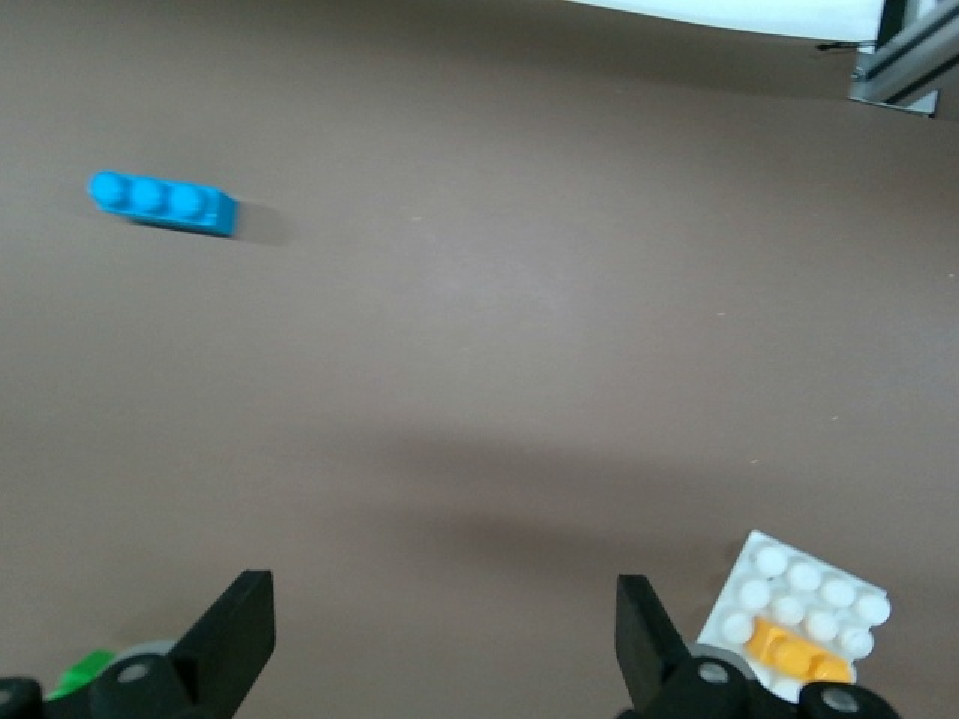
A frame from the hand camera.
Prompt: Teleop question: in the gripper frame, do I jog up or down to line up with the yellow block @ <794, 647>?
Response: Shift down.

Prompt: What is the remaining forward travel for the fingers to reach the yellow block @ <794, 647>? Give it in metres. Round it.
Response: That'd be 0.29m.

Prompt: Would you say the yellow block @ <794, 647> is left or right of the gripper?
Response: From what I can see, right.

